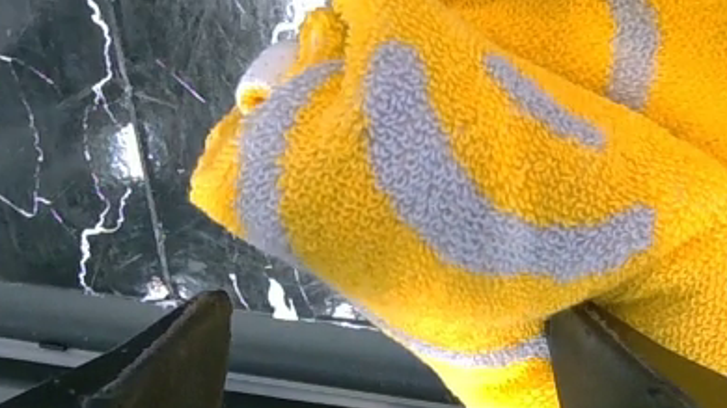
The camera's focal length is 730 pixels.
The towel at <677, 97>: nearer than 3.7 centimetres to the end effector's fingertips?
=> no
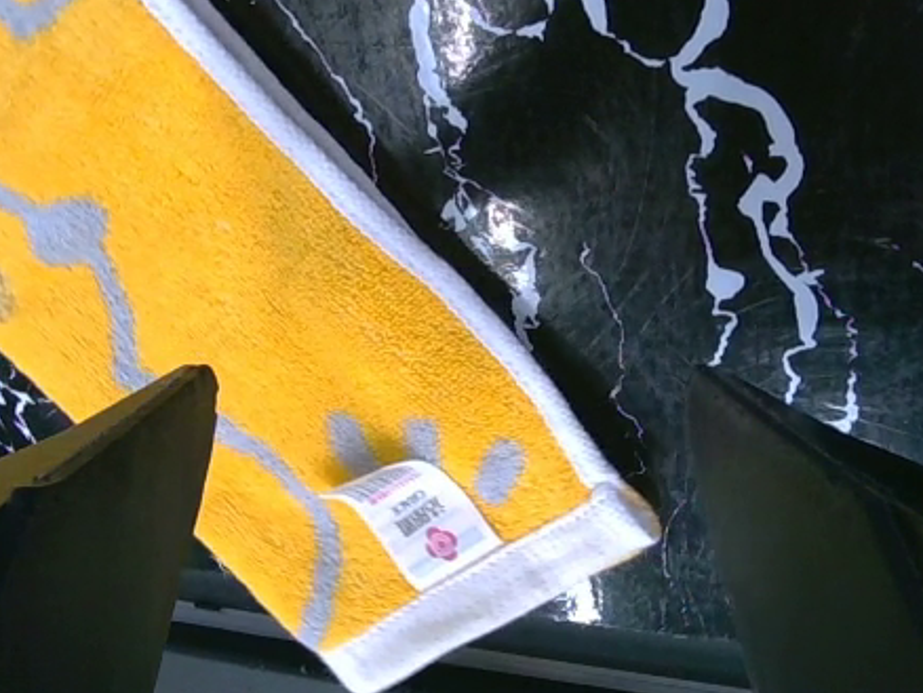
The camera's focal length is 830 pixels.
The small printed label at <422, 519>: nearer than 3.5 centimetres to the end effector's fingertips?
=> no
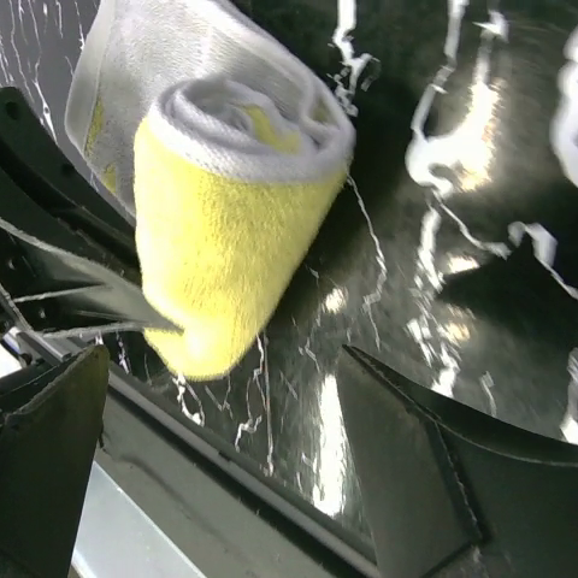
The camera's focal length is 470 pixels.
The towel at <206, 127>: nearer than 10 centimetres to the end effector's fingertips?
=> yes
